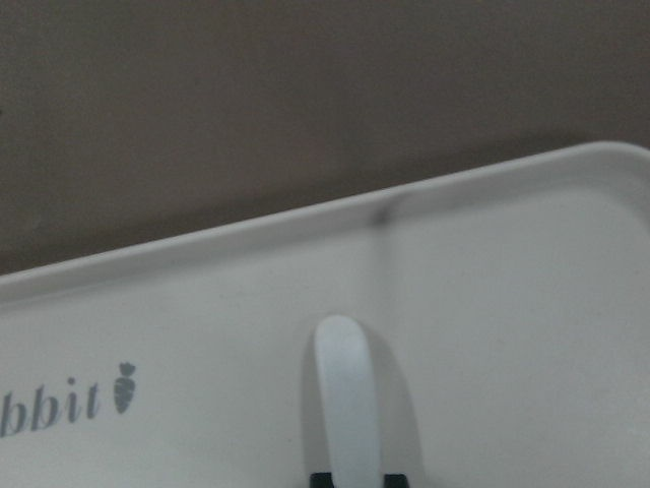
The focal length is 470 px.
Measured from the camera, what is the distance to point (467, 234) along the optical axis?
0.519ft

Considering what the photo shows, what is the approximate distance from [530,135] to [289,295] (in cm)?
9.7

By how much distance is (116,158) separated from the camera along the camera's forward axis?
0.523ft

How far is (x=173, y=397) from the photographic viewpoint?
160mm

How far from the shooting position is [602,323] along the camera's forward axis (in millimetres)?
158

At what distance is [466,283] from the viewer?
158 mm

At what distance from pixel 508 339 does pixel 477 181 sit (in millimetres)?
54

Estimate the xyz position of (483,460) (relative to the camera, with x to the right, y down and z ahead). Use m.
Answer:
(0.053, 0.072, 0.159)

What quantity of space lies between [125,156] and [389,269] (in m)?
0.097

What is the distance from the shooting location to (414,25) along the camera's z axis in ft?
0.517

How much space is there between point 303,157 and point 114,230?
0.069 m

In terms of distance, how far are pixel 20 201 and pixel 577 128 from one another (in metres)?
0.189

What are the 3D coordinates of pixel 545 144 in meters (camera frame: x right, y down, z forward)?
(0.074, -0.034, 0.158)

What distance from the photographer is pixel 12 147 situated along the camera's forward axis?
160mm

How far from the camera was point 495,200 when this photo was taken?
0.516ft

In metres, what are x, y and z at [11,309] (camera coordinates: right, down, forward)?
(-0.106, 0.021, 0.159)

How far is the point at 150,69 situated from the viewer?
0.159 m

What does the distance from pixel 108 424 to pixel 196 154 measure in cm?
9.6
